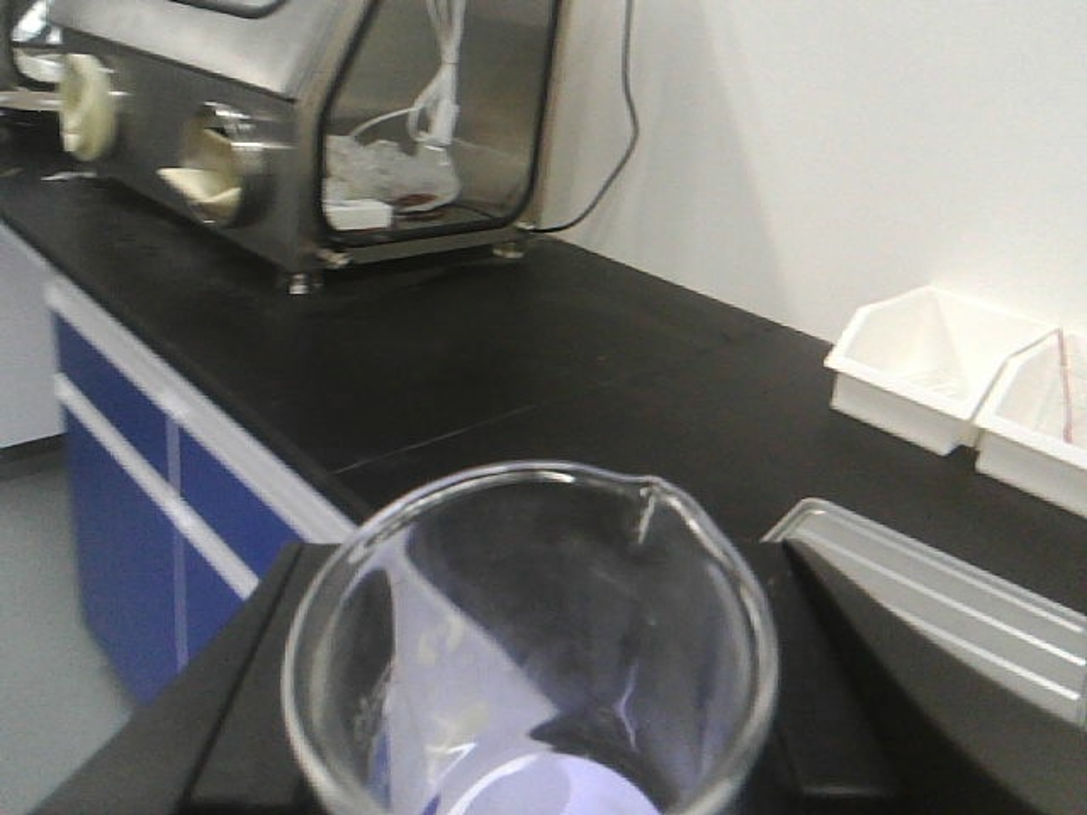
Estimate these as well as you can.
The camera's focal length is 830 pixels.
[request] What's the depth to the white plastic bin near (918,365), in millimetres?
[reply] 1030
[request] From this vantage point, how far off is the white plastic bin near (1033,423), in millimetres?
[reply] 888
